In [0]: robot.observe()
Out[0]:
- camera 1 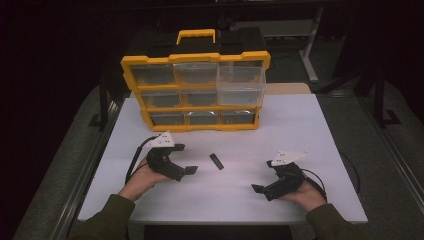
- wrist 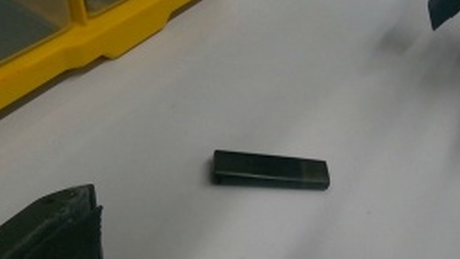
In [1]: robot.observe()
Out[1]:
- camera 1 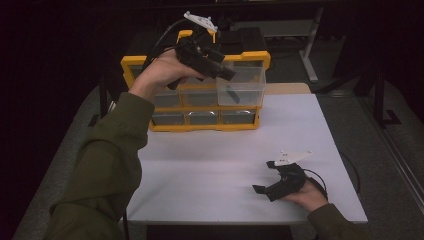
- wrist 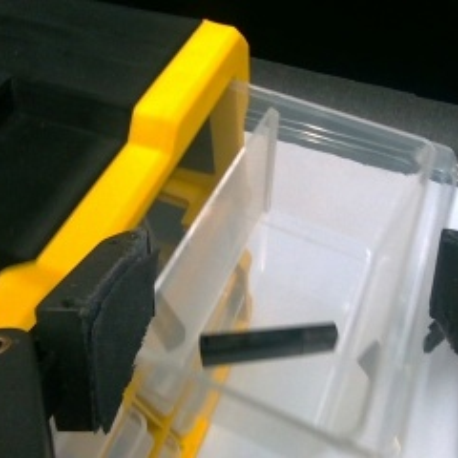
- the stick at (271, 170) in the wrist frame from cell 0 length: 6.3 centimeters
